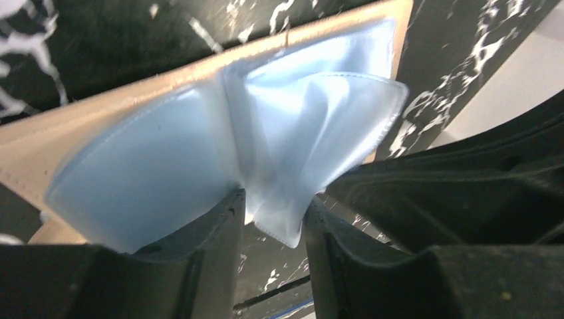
[request] which way from the holder at [67, 129] are the jaws in the image, right or left?
[reply] right
[request] quick one: does the holder at [67, 129] move right or left to get to the blue cloth at [300, 119]?
[reply] right
